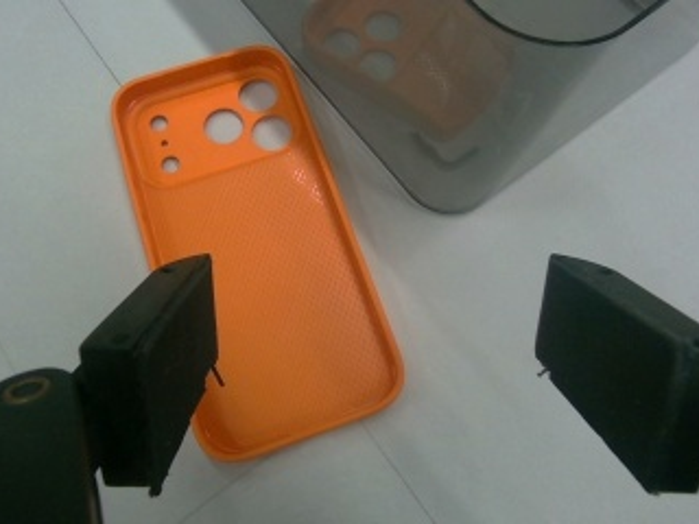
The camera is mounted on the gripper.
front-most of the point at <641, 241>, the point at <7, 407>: the point at <7, 407>
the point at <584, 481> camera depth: 17 centimetres
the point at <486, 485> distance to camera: 17 centimetres
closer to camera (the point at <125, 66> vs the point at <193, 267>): the point at <193, 267>
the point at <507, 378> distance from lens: 18 centimetres
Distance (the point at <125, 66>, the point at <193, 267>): 16 centimetres
